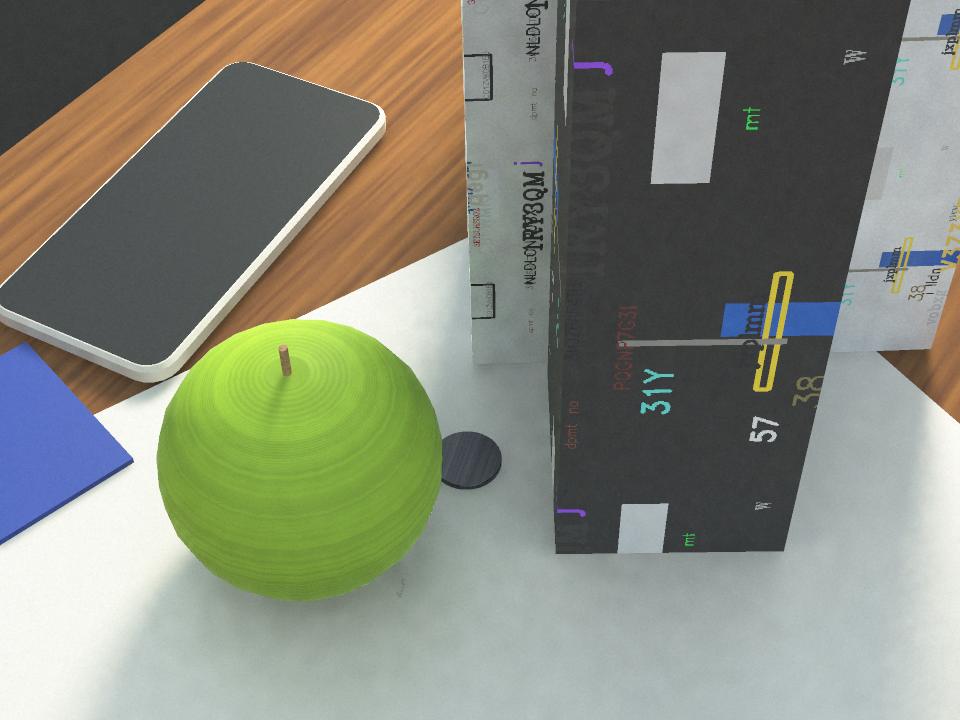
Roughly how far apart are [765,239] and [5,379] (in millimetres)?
273

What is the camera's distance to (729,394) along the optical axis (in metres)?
0.41

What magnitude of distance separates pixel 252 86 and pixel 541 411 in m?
0.20

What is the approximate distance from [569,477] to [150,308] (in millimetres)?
173

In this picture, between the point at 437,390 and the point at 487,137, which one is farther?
the point at 437,390

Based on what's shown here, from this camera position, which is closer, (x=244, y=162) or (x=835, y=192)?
(x=835, y=192)

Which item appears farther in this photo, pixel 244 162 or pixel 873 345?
pixel 244 162

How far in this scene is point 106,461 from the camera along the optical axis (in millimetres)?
493

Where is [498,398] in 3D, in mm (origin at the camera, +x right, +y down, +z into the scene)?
(6, 13, 511)

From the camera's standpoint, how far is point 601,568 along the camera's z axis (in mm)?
466

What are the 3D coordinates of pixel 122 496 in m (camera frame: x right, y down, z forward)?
(-0.113, 0.043, 0.487)

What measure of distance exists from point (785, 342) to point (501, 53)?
0.365 ft

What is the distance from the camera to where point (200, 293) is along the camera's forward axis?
1.752 feet

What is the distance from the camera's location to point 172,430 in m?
0.42

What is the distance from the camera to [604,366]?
0.40 meters

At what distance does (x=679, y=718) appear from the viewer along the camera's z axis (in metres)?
0.43

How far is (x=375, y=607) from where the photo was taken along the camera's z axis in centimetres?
45.8

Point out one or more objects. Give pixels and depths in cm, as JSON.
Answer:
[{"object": "phone", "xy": [190, 221], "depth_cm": 55.8}]
